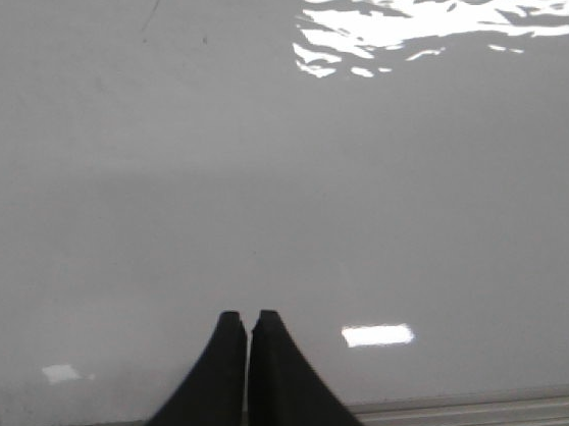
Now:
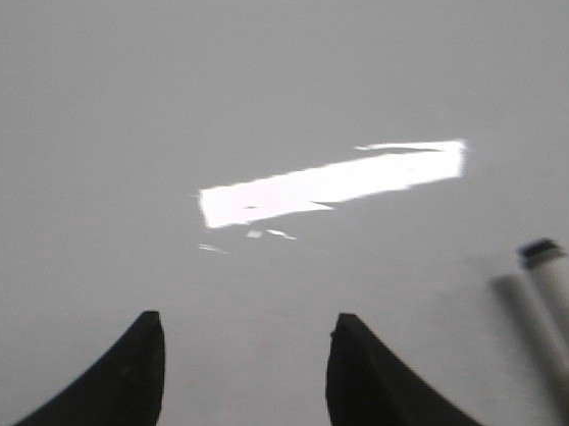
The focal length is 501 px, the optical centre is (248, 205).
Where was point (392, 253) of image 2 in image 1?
out of view
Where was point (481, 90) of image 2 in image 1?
out of view
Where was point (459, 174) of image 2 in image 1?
out of view
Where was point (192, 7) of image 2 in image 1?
out of view
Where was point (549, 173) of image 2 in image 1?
out of view
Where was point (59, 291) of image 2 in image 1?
out of view
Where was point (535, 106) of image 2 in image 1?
out of view
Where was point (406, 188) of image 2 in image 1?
out of view
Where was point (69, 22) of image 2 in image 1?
out of view
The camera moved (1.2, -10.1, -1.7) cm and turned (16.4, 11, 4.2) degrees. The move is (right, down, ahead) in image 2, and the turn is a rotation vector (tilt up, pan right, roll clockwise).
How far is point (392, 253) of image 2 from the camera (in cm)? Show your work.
In image 1: out of view, so can't triangulate
Depth by eye ≈ 22.0 cm
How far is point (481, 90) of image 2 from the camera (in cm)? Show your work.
In image 1: out of view, so can't triangulate
Depth by eye ≈ 25.6 cm
